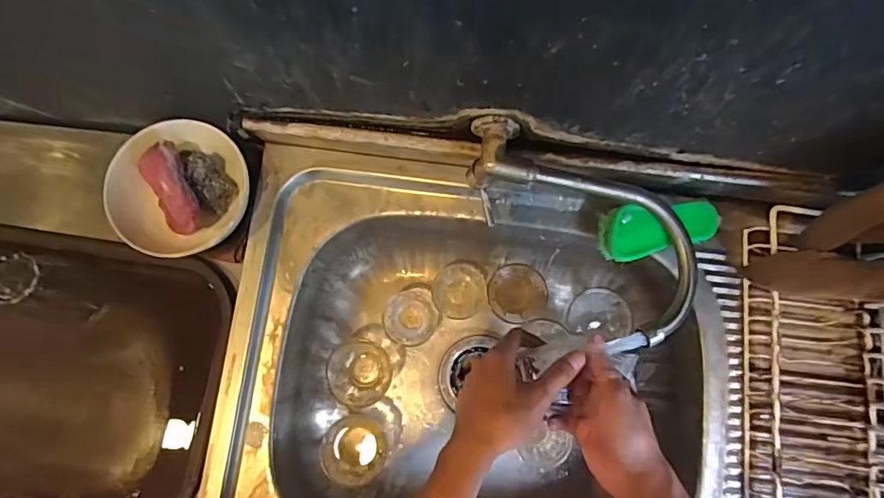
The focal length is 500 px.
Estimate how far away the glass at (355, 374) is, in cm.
63.6
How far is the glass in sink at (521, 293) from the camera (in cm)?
65.1
